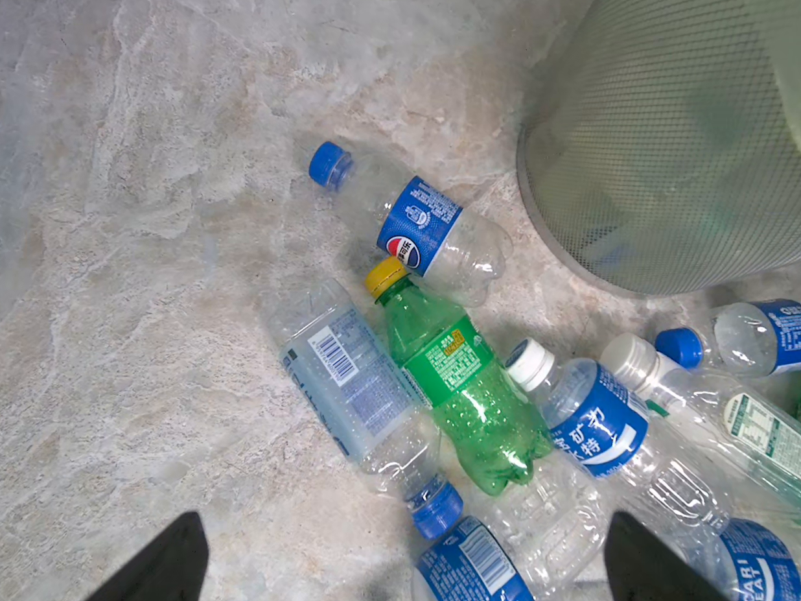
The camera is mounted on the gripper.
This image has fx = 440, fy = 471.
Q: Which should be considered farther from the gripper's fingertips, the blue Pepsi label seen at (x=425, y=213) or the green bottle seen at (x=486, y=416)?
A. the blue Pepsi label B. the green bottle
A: A.
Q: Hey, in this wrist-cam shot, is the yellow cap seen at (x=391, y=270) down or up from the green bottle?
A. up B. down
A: A.
